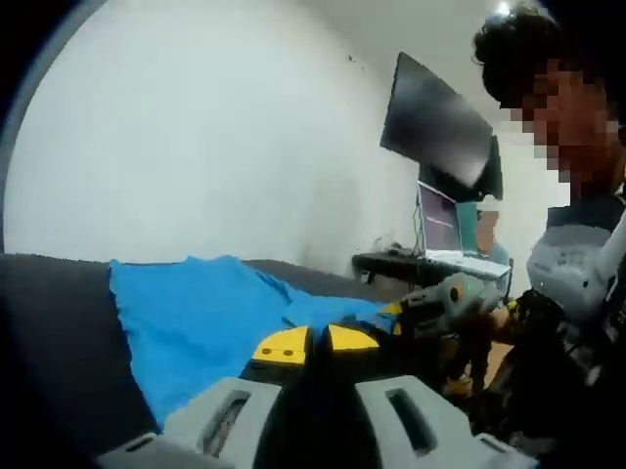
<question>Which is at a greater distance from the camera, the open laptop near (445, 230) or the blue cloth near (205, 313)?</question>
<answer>open laptop</answer>
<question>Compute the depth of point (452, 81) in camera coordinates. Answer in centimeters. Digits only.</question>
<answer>119.7</answer>
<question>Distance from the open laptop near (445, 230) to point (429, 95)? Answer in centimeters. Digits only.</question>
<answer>48.1</answer>
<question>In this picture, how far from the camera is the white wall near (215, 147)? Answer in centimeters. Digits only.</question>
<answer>63.3</answer>
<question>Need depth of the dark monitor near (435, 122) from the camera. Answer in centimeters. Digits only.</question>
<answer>53.5</answer>
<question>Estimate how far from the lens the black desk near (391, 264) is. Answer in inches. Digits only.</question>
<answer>49.4</answer>
